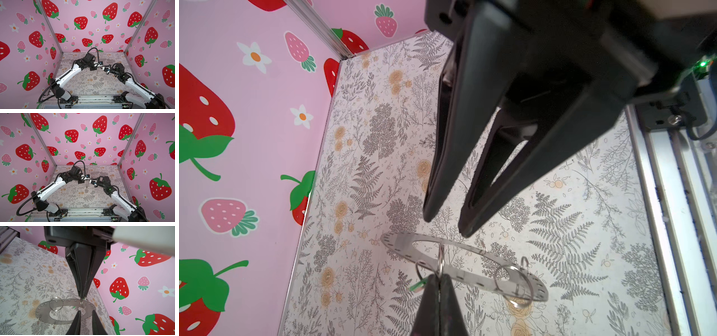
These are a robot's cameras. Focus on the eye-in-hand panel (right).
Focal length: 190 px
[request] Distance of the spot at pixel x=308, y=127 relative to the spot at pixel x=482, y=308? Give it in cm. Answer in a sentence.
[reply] The straight-line distance between the spot at pixel x=482, y=308 and the spot at pixel x=308, y=127 is 62.8 centimetres.
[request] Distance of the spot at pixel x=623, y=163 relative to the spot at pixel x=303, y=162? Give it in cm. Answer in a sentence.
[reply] The straight-line distance between the spot at pixel x=303, y=162 and the spot at pixel x=623, y=163 is 73.0 centimetres.
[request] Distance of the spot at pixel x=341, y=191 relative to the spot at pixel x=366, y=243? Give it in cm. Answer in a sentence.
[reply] The straight-line distance between the spot at pixel x=366, y=243 and the spot at pixel x=341, y=191 is 15.1 centimetres.
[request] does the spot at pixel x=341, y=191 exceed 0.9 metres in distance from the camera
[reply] No.
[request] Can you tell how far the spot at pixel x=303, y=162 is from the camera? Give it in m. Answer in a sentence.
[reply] The spot at pixel x=303, y=162 is at a depth of 0.543 metres.
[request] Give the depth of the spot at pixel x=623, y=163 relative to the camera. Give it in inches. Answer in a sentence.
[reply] Seen from the camera, the spot at pixel x=623, y=163 lies at a depth of 11.8 inches.
